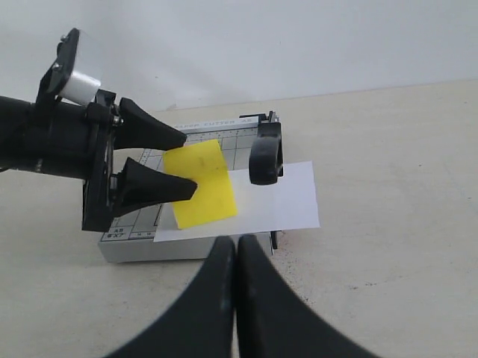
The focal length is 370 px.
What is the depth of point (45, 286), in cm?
39.1
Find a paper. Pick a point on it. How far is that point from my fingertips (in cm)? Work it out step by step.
Where the fingertips would meet: pixel (236, 260), depth ≈ 12.0 cm
Paper: pixel (199, 162), depth ≈ 35.9 cm
Ahead = object depth − fingertip depth = 35.9 − 12.0 = 23.9 cm
Right of the fingertips ≈ -3.7 cm
Down from the fingertips ≈ -3.3 cm
Straight-line distance = √(ahead² + right² + down²) = √(23.9² + (-3.7)² + (-3.3)²) = 24.4 cm
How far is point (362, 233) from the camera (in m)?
0.382
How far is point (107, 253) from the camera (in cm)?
38.4
